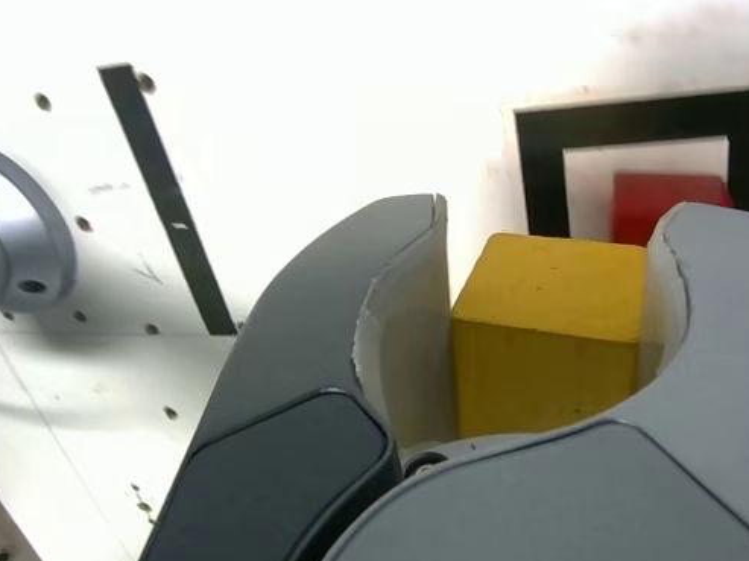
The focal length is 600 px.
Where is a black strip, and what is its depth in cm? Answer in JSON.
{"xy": [120, 81], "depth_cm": 27.4}
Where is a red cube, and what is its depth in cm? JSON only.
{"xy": [643, 195], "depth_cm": 21.7}
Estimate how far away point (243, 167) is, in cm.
27.9
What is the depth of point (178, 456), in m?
0.40
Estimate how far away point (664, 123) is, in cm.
22.4
